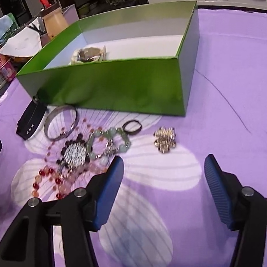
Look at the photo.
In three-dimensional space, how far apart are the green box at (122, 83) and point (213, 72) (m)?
The estimated distance from point (213, 72) to the green box at (122, 83) is 0.131m.
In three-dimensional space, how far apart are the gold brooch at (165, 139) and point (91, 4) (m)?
The estimated distance from point (91, 4) to the gold brooch at (165, 139) is 3.665m.
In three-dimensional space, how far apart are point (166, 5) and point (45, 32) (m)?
The estimated distance from point (45, 32) to point (166, 5) is 0.421m.
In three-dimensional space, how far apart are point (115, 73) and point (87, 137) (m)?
The estimated distance from point (87, 137) to point (115, 73) is 0.087m.
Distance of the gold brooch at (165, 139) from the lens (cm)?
The z-distance from the camera to the gold brooch at (165, 139) is 16.2cm.
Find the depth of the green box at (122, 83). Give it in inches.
The estimated depth of the green box at (122, 83) from the camera is 6.6in.
